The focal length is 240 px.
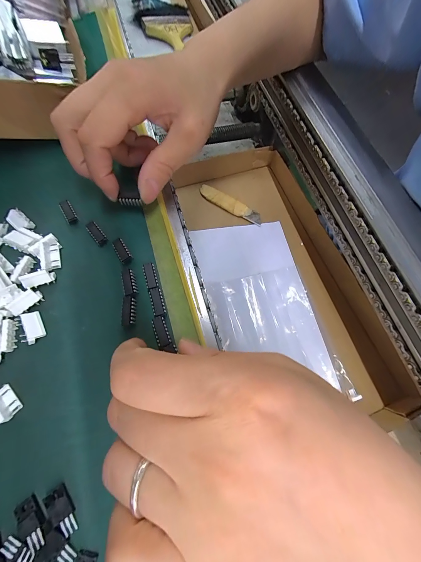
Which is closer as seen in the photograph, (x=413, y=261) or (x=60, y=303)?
(x=60, y=303)

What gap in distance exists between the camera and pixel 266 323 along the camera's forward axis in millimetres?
296

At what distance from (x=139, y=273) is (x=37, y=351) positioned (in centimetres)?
8.0

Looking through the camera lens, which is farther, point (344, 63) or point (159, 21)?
point (159, 21)

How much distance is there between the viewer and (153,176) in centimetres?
16.8

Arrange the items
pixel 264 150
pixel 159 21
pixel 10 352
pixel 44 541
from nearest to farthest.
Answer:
pixel 44 541 < pixel 10 352 < pixel 264 150 < pixel 159 21

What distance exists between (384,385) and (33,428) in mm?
324

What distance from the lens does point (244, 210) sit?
0.331 meters

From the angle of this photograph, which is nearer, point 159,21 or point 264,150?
point 264,150

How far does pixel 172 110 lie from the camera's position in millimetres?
152

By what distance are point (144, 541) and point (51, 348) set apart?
0.393 ft

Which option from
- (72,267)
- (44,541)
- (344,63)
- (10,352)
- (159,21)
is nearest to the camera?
(44,541)

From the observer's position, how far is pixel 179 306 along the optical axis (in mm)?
163

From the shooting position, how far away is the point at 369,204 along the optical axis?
22.1 centimetres

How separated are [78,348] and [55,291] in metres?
0.046

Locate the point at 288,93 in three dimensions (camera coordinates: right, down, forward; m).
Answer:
(0.092, -0.220, 0.282)

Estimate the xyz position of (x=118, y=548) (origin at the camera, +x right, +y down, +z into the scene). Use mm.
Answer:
(-28, 80, 72)

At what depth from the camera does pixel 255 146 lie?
39.8 cm

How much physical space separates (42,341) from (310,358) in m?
0.256

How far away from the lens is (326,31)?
24.0cm

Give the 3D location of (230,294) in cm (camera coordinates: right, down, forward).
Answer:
(2.4, 1.6, 29.5)

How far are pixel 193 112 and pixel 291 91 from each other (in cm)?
19.5

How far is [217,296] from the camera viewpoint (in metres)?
0.292
